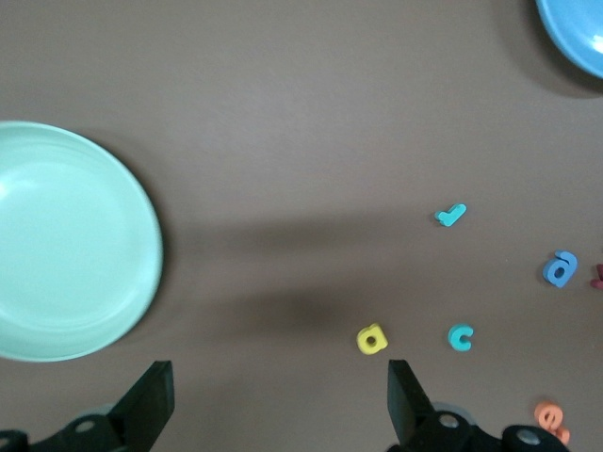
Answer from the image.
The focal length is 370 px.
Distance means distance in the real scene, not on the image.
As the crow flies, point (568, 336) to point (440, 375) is 5 inches.
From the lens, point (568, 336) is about 15 inches away.
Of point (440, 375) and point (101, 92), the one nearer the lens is point (101, 92).
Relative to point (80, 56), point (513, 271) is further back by 2 inches.
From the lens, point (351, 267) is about 13 inches away.
